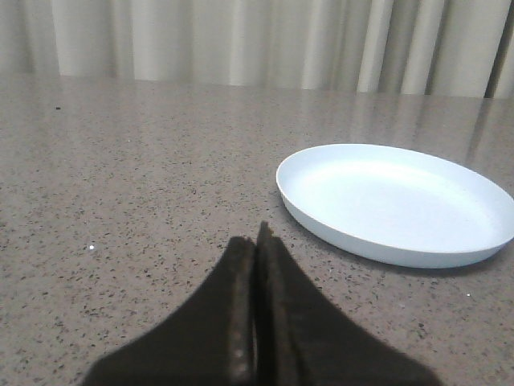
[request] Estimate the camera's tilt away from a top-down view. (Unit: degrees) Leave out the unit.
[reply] 63
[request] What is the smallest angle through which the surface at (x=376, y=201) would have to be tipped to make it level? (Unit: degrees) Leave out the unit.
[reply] 1
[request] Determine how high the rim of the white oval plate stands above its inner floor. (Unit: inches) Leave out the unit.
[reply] 0.7
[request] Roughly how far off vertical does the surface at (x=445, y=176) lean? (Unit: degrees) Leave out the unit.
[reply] 42
